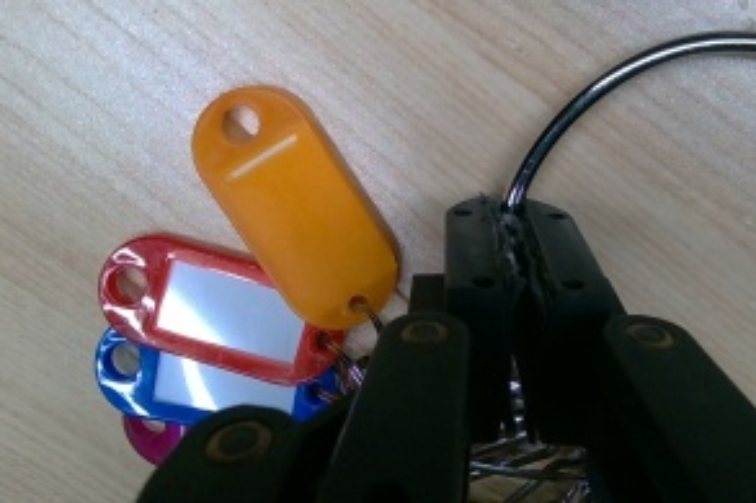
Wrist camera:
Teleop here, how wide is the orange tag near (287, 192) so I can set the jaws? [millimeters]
Best guess: 22 millimeters.
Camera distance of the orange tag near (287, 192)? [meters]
Roughly 0.100 meters from the viewpoint.
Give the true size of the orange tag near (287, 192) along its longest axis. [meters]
I'd put the orange tag near (287, 192) at 0.045 meters.
